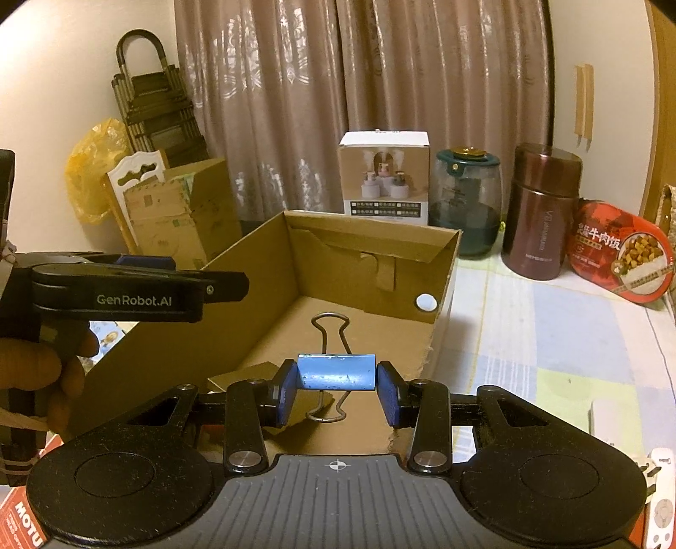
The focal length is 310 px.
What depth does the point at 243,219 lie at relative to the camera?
1796 mm

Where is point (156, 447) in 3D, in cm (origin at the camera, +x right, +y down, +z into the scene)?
(-3.9, 3.4, 5.5)

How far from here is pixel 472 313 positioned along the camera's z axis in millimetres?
382

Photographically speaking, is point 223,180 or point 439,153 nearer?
point 439,153

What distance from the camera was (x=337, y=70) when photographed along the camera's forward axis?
112.8cm

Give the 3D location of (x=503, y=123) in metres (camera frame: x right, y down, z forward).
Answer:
(0.682, -0.690, 1.025)

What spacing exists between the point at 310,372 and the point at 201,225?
107.5cm

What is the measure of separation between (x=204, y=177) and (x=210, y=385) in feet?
3.108

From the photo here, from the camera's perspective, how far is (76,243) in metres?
1.155

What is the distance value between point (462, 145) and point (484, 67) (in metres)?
0.368

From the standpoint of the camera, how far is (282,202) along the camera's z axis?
67.41 inches

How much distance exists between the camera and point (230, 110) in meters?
1.436

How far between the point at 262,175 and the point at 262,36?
77.8 cm

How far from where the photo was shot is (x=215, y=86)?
4.582 ft

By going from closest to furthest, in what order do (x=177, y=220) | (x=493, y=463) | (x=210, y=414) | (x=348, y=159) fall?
(x=493, y=463) → (x=210, y=414) → (x=348, y=159) → (x=177, y=220)

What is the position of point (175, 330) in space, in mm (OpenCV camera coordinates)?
(-145, 35, 257)

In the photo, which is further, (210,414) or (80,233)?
(80,233)

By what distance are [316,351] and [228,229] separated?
3.276ft

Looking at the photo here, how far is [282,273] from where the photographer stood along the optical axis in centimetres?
40.0

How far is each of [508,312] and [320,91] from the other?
4.367ft

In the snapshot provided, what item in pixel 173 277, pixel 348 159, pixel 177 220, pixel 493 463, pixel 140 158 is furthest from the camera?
pixel 140 158

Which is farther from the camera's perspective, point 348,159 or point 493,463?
point 348,159

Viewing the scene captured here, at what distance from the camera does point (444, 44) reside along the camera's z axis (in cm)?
91.6
